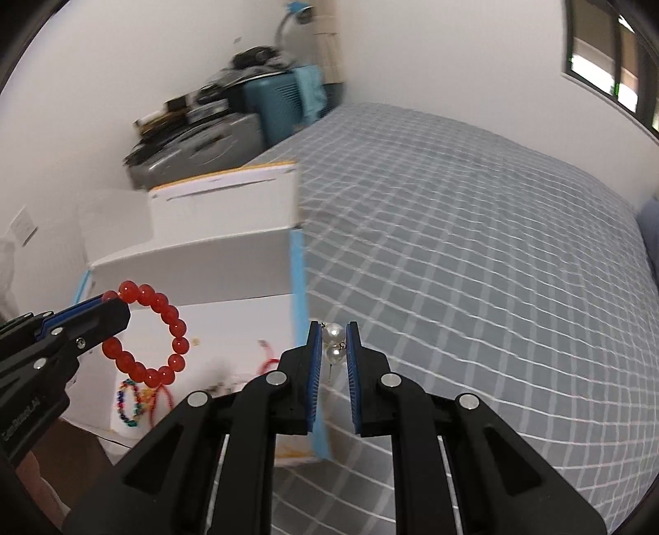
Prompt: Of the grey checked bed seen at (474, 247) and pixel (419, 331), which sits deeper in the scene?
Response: The grey checked bed seen at (474, 247)

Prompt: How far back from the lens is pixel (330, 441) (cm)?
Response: 22.5 centimetres

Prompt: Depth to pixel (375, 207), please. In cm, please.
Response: 52.2 centimetres

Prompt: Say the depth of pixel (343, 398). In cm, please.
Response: 25.9 centimetres

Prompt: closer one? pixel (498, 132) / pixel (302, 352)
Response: Pixel (302, 352)

